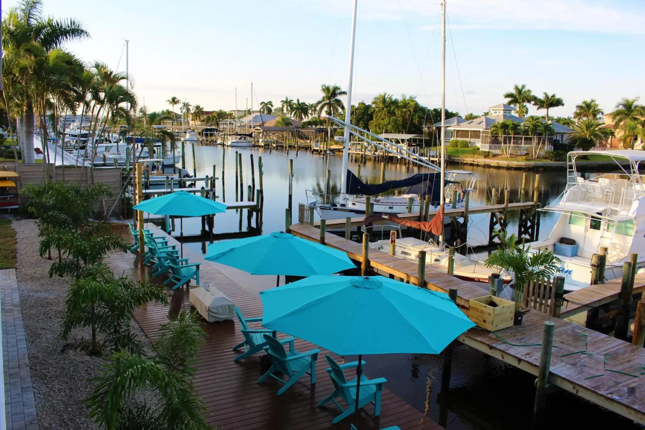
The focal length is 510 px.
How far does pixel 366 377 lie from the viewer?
9070 mm

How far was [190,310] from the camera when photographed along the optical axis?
11.3 metres

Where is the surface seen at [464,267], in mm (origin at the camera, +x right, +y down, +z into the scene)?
(4616, 1718, 16562)

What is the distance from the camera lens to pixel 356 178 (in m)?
27.1

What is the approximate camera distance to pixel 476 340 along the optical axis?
10.2 meters

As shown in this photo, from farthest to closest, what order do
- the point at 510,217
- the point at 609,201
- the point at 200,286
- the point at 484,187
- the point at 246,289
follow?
1. the point at 484,187
2. the point at 510,217
3. the point at 609,201
4. the point at 246,289
5. the point at 200,286

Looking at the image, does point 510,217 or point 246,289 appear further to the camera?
point 510,217

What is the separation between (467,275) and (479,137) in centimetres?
6103

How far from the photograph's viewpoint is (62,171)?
71.2 ft

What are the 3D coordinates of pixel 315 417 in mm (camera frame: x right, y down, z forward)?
(-99, 2959, 7430)

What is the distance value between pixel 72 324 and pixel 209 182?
34128mm

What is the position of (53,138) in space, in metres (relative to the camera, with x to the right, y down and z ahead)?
(-34.09, -9.69, 64.50)

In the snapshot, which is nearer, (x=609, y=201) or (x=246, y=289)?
(x=246, y=289)

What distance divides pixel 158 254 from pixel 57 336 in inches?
187

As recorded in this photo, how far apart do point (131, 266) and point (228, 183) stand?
33.5 meters

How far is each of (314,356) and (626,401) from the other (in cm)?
495

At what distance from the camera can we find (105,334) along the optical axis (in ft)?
26.4

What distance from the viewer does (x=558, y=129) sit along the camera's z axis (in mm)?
70938

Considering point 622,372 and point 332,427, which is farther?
point 622,372

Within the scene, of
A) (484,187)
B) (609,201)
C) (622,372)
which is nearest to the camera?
(622,372)

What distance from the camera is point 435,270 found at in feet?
48.3

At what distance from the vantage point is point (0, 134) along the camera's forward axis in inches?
2032

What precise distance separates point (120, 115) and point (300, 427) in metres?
18.5
